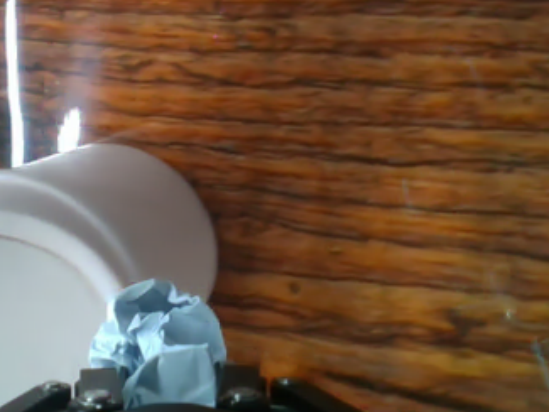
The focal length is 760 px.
### Give me the depth of the trash can at <4, 311>. (in millimetres)
The depth is 300 mm.

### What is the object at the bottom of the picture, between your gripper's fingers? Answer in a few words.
A crumpled piece of paper

### What's farther from the viewpoint: point <103, 9> or point <51, 365>?
Point <103, 9> is the more distant one.

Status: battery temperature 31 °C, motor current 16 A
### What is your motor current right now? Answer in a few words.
16 A

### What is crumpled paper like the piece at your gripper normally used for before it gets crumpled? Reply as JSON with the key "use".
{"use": "writing or drawing on"}

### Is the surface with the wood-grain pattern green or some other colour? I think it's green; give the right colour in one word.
Brown

